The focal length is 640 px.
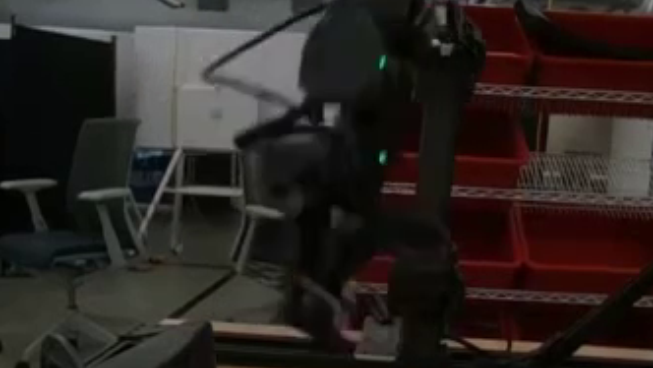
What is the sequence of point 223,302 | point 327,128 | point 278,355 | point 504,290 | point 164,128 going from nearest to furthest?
point 327,128 < point 278,355 < point 504,290 < point 223,302 < point 164,128

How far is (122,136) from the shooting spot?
10.580 ft

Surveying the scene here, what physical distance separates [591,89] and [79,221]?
7.733 feet

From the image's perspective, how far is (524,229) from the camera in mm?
2099

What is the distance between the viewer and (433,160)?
75.6cm

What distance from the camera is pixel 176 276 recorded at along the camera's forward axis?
13.981 ft

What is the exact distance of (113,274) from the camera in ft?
13.933

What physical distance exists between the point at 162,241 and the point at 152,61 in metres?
1.391

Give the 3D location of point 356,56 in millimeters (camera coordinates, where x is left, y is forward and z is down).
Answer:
(-23, 463, -90)

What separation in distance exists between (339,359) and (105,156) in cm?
265.7

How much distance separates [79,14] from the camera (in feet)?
18.367

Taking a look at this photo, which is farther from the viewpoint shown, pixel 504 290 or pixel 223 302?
pixel 223 302

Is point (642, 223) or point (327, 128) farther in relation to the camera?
point (642, 223)

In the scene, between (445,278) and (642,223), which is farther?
(642,223)

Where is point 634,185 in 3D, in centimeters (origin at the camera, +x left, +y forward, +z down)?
(-110.8, 220.1, 0.4)

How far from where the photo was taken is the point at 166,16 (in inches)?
216.61

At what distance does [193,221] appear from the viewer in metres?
5.341

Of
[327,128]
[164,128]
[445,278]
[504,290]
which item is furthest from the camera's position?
[164,128]

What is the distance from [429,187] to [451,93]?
0.114 metres

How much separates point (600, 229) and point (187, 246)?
352.1cm

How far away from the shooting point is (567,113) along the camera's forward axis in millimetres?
1897

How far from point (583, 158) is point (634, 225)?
1.043 ft

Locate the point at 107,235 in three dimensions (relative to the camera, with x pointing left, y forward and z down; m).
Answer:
(0.994, 3.018, 0.240)
